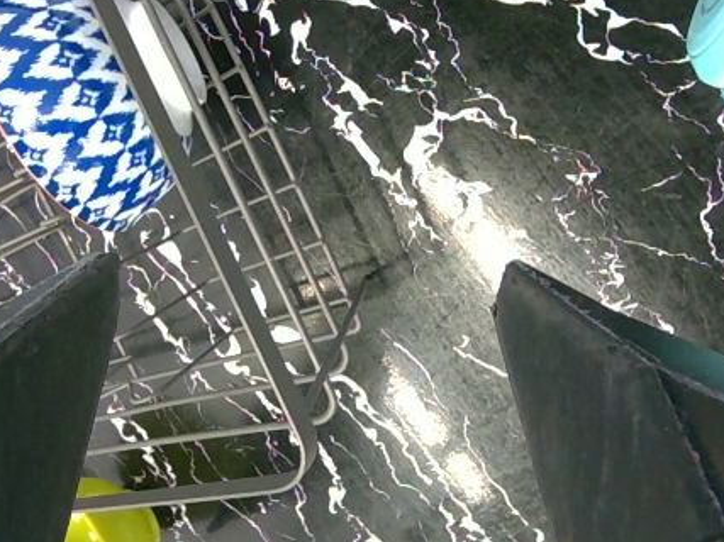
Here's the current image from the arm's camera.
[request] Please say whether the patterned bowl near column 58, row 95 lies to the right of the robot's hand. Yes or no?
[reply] no
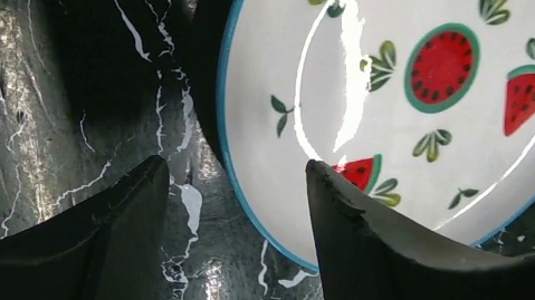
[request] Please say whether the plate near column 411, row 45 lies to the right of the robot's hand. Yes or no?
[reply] yes
